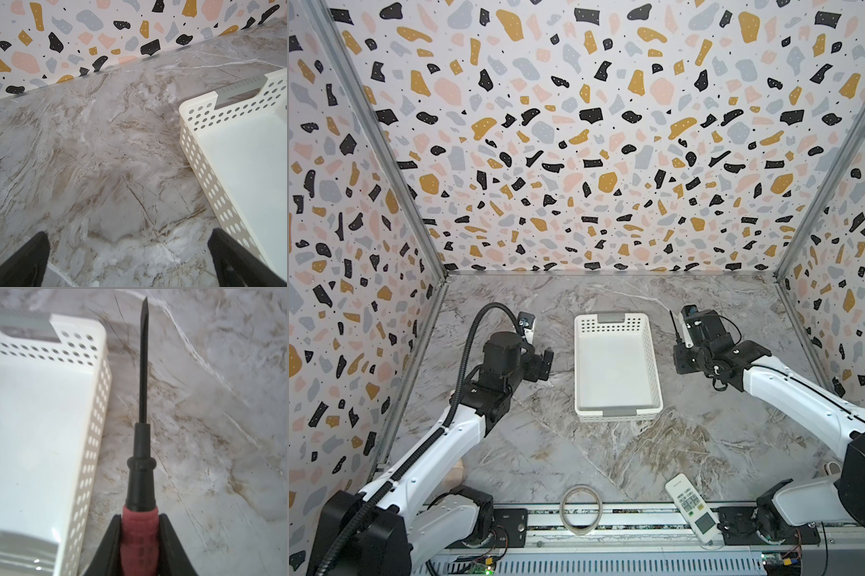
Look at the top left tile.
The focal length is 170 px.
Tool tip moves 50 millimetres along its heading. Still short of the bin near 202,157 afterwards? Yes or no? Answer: yes
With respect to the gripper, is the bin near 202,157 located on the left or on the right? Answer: right
